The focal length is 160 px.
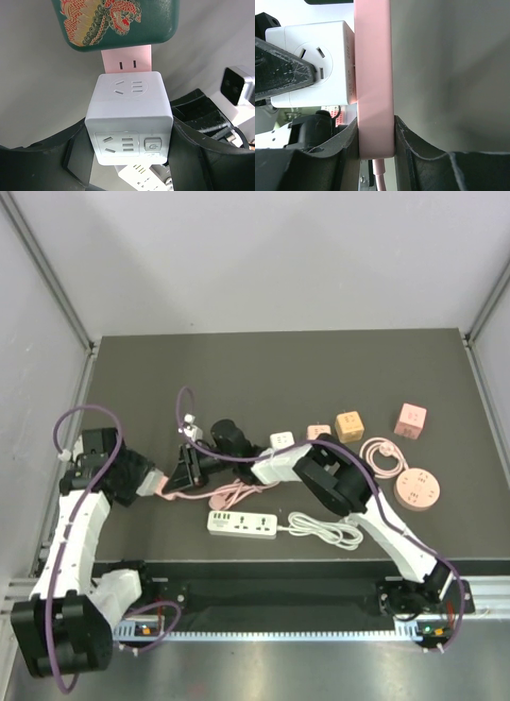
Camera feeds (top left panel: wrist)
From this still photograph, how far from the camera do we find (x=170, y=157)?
12.0 centimetres

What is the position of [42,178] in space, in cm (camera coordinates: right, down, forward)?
(-3.4, 3.3, 6.0)

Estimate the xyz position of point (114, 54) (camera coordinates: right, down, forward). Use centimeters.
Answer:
(-1.3, -3.6, 13.6)

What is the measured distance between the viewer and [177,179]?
0.341 ft

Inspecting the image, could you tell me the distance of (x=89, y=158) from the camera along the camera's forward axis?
11.8cm

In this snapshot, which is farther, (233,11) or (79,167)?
(233,11)

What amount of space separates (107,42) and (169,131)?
75 mm

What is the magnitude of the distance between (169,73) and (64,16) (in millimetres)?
204

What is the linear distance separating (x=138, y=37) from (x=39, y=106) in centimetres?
17.1

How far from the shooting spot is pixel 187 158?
0.084m

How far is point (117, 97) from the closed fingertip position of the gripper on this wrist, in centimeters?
3.7

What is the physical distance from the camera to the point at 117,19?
9.6 cm

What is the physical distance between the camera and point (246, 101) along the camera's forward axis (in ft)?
0.627

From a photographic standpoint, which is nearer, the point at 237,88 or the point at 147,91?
the point at 147,91

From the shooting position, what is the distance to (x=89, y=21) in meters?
0.096

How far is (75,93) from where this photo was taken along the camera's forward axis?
219mm

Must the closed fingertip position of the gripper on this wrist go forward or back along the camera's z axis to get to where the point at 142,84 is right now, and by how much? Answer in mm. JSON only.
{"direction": "back", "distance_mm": 20}

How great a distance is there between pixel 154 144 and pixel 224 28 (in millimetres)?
268

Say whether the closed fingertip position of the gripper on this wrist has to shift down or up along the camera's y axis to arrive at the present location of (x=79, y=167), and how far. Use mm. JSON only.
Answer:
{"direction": "down", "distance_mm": 25}

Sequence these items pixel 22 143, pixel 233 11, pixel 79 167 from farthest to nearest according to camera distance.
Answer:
pixel 233 11, pixel 22 143, pixel 79 167

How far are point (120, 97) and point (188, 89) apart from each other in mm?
220

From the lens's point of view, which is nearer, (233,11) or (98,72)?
(98,72)

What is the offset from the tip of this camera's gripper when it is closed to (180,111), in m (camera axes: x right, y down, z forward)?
(0.074, 0.004, 0.081)

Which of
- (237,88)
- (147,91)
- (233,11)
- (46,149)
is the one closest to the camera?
(46,149)

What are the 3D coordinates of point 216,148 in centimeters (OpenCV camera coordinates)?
(3.7, 2.2, 6.5)

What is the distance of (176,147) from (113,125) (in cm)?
4.5

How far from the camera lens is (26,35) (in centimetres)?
16.9
